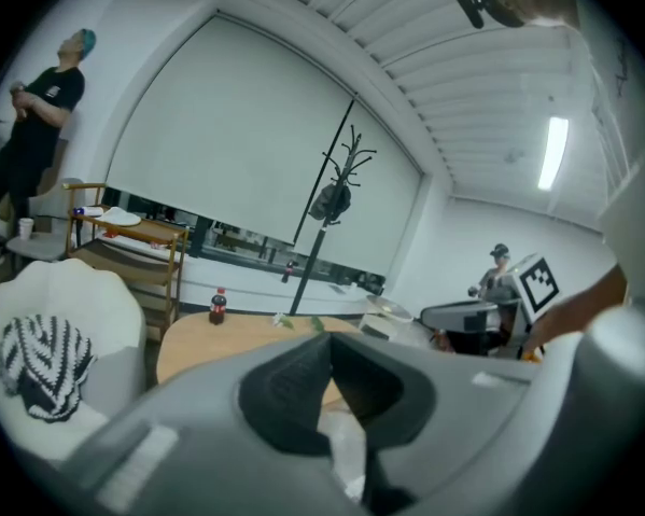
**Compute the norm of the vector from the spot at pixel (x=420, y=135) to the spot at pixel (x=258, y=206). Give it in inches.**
about 90.3 in

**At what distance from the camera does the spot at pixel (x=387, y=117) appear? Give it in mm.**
about 1528 mm

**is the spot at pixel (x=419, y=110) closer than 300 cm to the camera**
yes

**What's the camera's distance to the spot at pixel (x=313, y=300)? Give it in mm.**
about 1652 mm

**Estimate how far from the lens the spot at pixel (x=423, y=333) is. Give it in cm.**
about 239.5 cm

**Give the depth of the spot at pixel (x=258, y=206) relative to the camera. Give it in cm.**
about 130.4 cm

